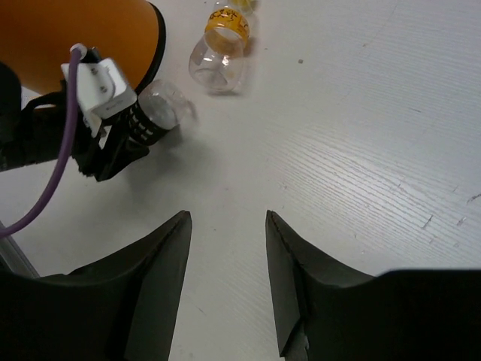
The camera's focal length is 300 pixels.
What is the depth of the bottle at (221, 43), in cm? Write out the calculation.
Actual size ≈ 5.6 cm
Edge pixels: (201, 39), (244, 48)
Size in the image = √((244 − 201)² + (48 − 39)²) = 44 px
Distance = focal length × actual size ÷ size in the image = 300 × 5.6 ÷ 44 = 38.2 cm
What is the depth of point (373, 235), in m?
0.29
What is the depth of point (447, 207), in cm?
26.3
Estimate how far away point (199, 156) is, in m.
0.40
